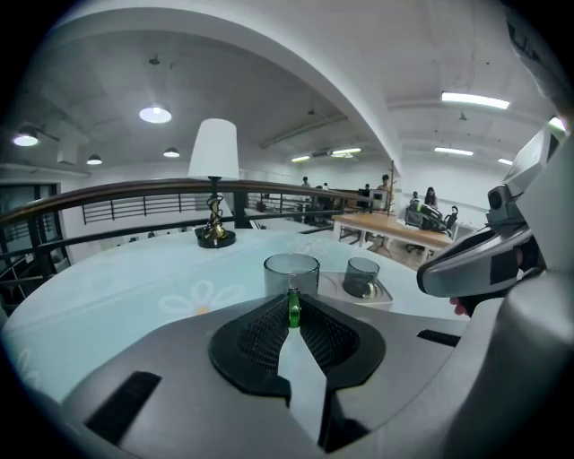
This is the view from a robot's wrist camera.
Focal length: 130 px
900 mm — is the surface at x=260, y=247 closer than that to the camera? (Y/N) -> Y
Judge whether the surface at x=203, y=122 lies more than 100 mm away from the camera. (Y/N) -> Y
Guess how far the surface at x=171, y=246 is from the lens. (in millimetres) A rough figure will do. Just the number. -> 340
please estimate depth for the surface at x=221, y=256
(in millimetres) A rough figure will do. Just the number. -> 324
